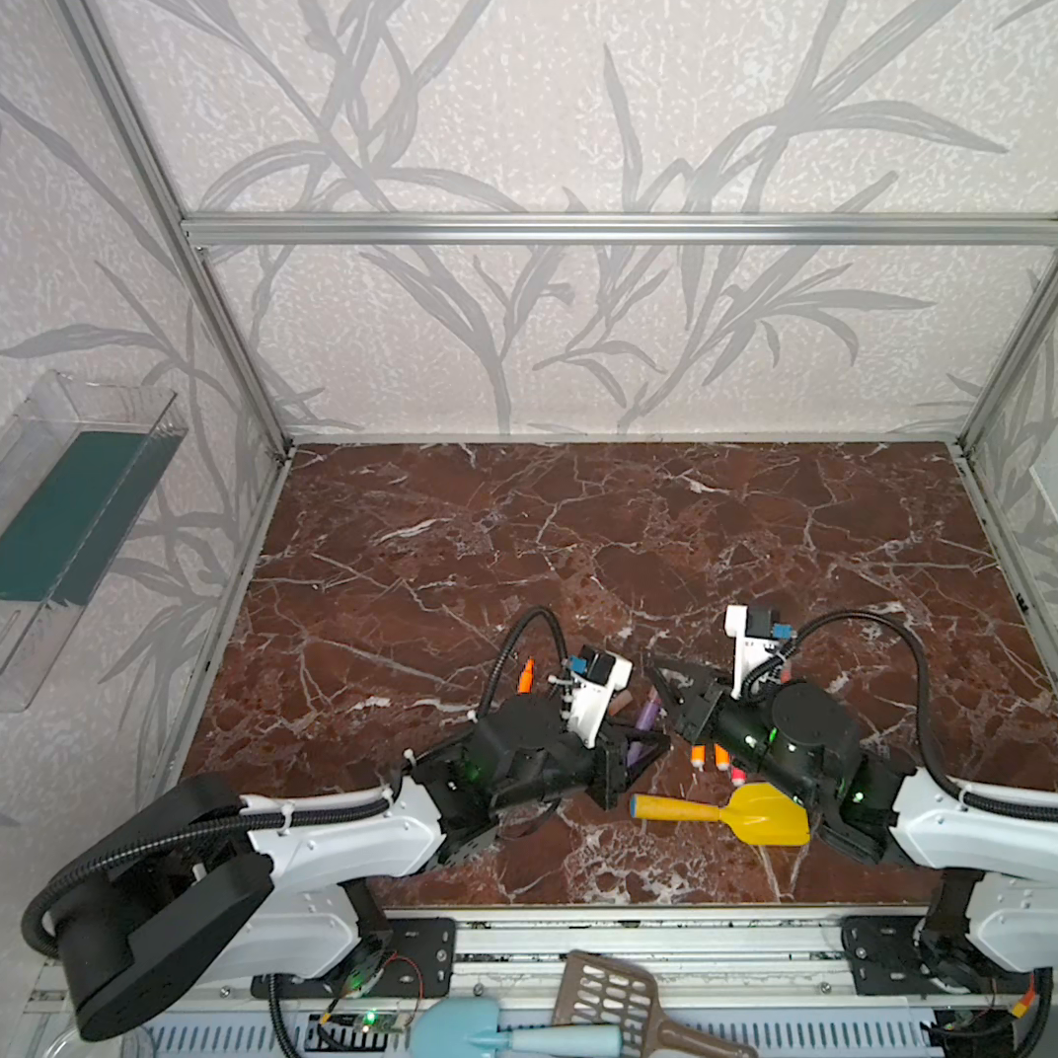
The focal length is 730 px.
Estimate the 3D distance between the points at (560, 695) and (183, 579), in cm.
61.9
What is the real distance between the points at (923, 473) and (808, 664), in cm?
43.3
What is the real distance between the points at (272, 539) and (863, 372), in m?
0.97
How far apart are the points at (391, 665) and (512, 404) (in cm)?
48.3
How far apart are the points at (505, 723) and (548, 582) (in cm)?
44.0
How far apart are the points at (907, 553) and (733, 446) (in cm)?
32.4
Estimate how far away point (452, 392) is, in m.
1.22
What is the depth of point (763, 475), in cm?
119.9
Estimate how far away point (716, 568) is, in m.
1.08
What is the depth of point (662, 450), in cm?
123.2
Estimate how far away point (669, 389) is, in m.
1.21
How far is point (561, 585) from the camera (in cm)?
105.7
